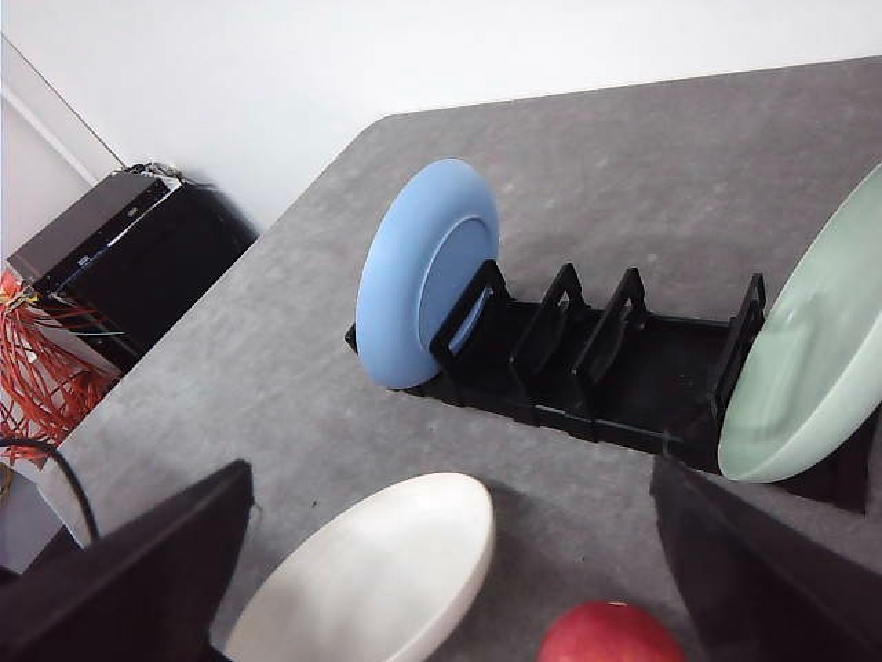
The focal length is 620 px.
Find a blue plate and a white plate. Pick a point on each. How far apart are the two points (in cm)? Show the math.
Blue plate: pixel (438, 228), depth ≈ 46.0 cm
White plate: pixel (383, 582), depth ≈ 43.5 cm
Difference in the image plane ≈ 25.4 cm
Depth difference = 46.0 - 43.5 = 2.5 cm
Total distance = √(difference in the image plane² + depth difference²) = √(25.4² + 2.5²) = 25.5 cm
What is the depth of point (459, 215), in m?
0.48
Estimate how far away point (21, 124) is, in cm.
191.4
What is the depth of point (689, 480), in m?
0.11
